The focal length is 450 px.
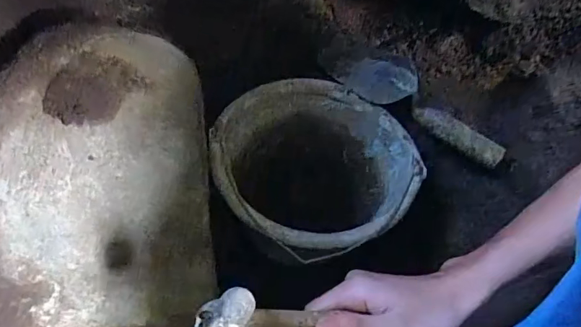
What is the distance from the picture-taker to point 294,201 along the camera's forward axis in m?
0.751

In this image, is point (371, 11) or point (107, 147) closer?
point (107, 147)

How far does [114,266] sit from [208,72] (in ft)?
1.155

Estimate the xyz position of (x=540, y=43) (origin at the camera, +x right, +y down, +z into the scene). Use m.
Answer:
(0.301, -0.144, 0.567)

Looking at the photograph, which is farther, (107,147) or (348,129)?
(348,129)

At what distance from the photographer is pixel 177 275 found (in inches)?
17.27

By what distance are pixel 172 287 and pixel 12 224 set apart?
15.5 cm

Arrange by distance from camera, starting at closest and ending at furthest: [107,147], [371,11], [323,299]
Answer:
[323,299], [107,147], [371,11]

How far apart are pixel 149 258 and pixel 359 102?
0.343 meters

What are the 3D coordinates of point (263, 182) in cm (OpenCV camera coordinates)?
(-4.5, 3.2, 72.9)

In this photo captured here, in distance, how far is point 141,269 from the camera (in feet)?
1.401

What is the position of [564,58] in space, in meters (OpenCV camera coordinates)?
(0.333, -0.127, 0.573)

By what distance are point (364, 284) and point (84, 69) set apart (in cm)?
30.2

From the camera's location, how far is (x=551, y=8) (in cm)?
51.4

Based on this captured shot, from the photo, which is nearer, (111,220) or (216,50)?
(111,220)

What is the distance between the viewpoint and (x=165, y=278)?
436 mm

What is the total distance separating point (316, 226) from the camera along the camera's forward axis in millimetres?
775

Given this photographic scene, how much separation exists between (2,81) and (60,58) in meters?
0.058

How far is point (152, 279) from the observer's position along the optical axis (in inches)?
17.02

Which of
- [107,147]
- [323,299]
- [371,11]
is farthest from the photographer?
[371,11]

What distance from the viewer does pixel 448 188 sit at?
68.2 cm

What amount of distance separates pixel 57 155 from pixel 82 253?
93 millimetres

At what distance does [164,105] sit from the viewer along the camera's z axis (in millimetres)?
407
